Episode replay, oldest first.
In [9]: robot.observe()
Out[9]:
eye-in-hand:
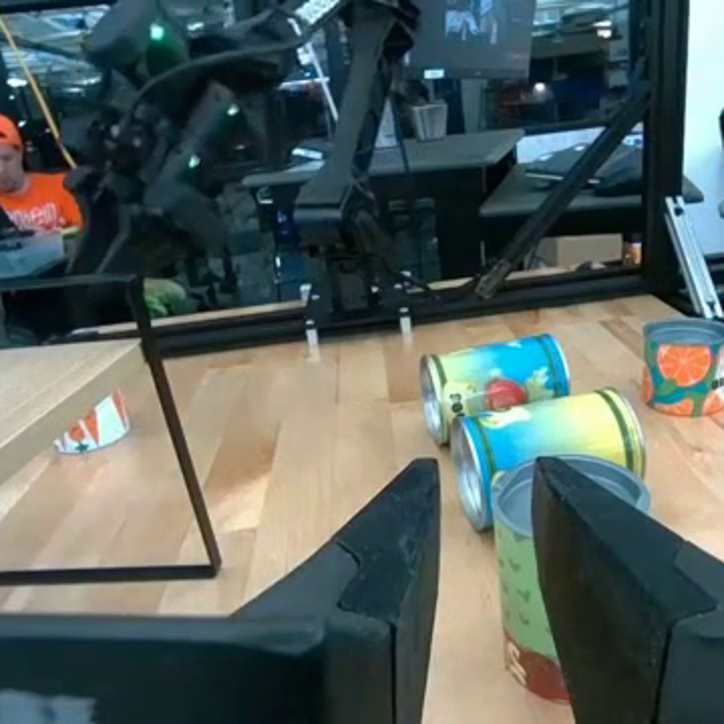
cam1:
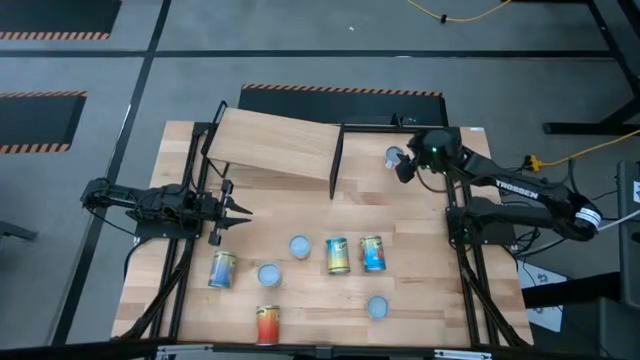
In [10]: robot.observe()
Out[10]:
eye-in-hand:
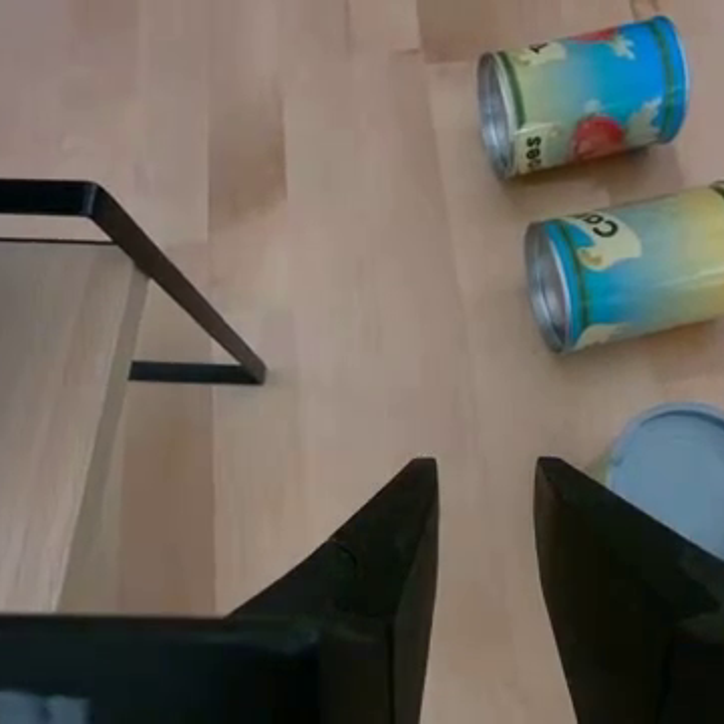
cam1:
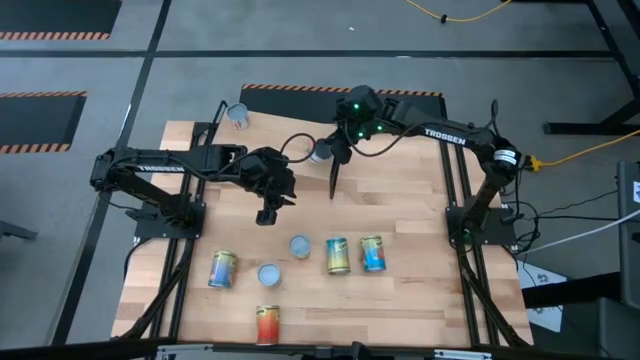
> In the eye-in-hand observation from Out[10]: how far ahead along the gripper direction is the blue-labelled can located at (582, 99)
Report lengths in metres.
I'd say 0.268 m.
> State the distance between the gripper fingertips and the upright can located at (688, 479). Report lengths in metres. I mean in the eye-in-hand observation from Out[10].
0.169 m from the fingertips.
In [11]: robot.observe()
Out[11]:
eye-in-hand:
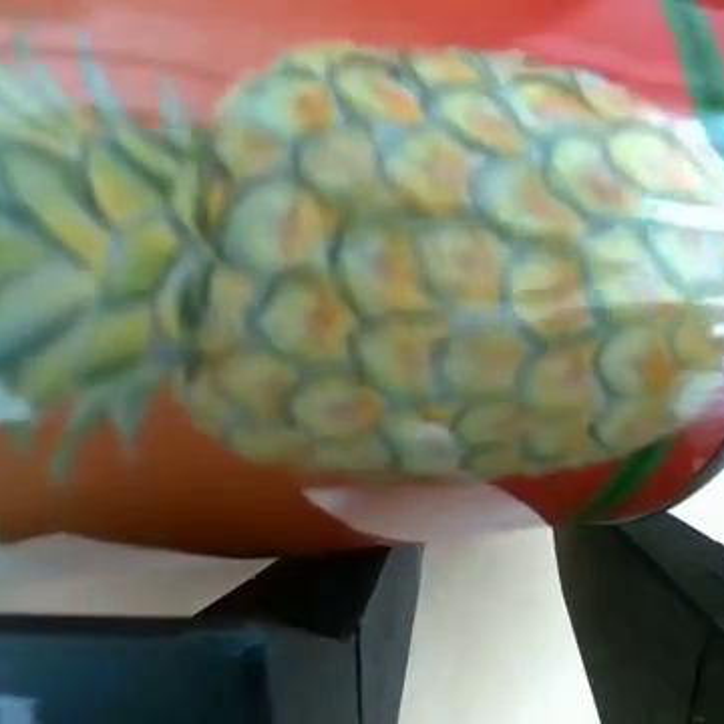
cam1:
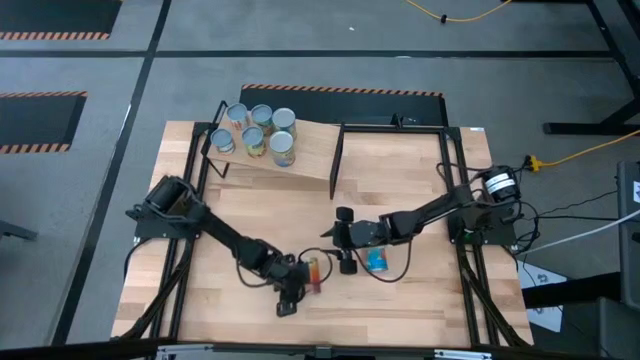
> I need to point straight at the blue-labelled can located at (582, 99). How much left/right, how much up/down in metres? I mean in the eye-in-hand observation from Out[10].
About 0.072 m right and 0.072 m up.
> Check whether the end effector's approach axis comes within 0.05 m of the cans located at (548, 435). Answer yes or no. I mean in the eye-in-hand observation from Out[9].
no
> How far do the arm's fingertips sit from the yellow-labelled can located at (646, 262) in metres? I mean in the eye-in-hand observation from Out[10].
roughly 0.221 m
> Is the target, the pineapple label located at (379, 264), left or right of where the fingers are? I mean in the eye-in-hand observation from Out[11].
From what I can see, left.
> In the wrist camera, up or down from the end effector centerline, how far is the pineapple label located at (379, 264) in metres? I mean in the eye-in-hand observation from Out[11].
Roughly 0.045 m up.
